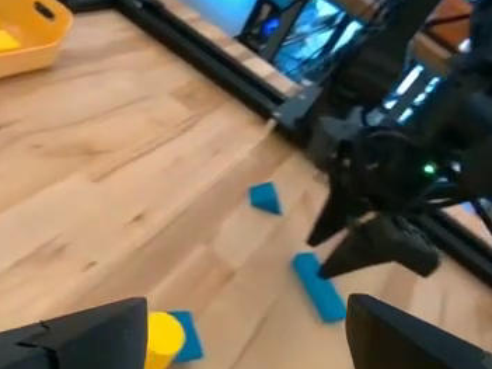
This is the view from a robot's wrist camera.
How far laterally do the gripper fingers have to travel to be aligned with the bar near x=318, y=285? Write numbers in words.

Right: one hundred five millimetres

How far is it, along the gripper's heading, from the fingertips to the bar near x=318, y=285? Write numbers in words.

Three hundred twenty-three millimetres

